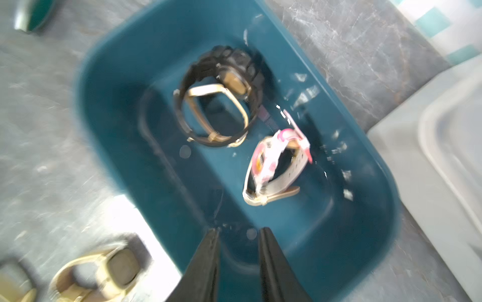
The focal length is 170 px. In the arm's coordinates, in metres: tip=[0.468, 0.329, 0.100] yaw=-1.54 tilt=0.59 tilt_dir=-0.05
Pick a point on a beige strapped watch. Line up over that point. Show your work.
Beige strapped watch: pixel (119, 268)
Where the gripper would land: (234, 208)
Error right in the picture ~ -0.106 m
Error up in the picture ~ -0.047 m
Picture right, in the arm's axes = (cos(yaw), sin(yaw)) = (cos(-1.54), sin(-1.54)) = (0.031, -1.000)
Picture up, in the arm's axes = (-sin(yaw), cos(yaw)) = (1.000, 0.031)
Move = error right * picture right + error up * picture up = -0.106 * (0.031, -1.000) + (-0.047) * (1.000, 0.031) = (-0.050, 0.105) m
Target = tip + move = (0.468, 0.329) + (-0.050, 0.105) = (0.418, 0.434) m
Length of the move = sqrt((-0.050)**2 + 0.105**2) = 0.116 m
Lined up already (within 0.02 m)? 0.116 >= 0.02, so no
